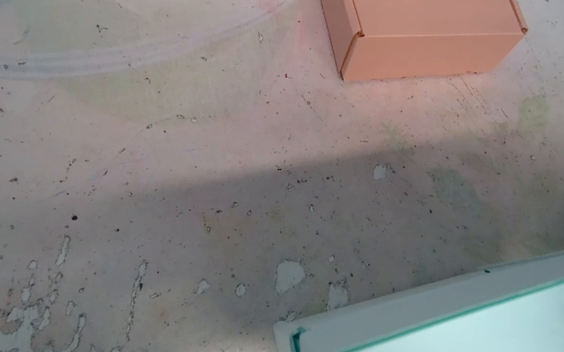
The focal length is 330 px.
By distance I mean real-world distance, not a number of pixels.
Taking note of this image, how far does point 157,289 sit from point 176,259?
20 mm

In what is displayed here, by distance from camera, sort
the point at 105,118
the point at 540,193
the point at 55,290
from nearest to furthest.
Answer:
the point at 55,290 → the point at 105,118 → the point at 540,193

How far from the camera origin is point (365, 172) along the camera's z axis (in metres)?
0.249

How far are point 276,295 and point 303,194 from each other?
6.8 cm

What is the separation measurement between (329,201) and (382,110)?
8.8 cm

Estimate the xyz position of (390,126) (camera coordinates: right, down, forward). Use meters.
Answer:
(0.089, -0.036, 0.264)

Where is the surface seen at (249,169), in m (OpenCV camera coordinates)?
(-0.021, -0.003, 0.240)

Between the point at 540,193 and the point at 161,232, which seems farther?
the point at 540,193

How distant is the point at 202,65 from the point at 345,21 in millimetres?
110

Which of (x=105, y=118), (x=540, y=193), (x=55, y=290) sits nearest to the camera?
(x=55, y=290)

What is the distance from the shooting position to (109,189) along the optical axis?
8.88 inches

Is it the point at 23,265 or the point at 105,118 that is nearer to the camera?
the point at 23,265

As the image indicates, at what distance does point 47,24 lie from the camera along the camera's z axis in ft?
0.852

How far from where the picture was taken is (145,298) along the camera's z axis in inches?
8.08

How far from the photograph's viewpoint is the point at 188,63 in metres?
0.263

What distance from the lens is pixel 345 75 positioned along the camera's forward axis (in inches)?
10.51

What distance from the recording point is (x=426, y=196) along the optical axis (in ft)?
0.813

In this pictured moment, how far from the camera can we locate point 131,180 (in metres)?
0.229

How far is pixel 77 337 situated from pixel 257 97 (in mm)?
183

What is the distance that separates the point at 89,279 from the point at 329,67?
0.219 meters

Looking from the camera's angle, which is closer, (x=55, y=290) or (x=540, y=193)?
(x=55, y=290)

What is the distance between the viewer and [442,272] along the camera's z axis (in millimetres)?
229

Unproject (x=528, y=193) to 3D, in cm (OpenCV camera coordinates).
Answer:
(21.0, 1.5, 26.0)
